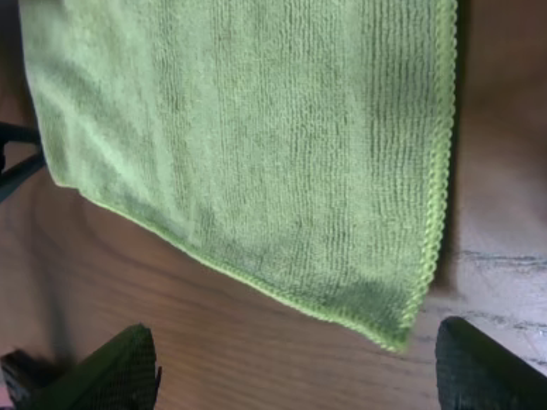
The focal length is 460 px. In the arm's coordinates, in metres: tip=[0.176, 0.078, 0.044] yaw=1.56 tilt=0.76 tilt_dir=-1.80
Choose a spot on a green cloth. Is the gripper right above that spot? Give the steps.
Green cloth: pixel (238, 57)
Where the gripper would land: (424, 263)
Gap right in the image: about -0.083 m
Gap up in the image: about 0.060 m
Image right, in the arm's axes = (cos(yaw), sin(yaw)) = (cos(1.56), sin(1.56)) = (0.011, 1.000)
Image up, in the arm's axes = (-sin(yaw), cos(yaw)) = (-1.000, 0.011)
Move = gap right * image right + gap up * image up = -0.083 * (0.011, 1.000) + 0.060 * (-1.000, 0.011) = (-0.061, -0.082) m
Goal = tip + move = (0.176, 0.078) + (-0.061, -0.082) = (0.115, -0.004) m
Length of the move = sqrt((-0.061)^2 + (-0.082)^2) = 0.102 m
Lined up (within 0.02 m)? 0.102 >= 0.02, so no
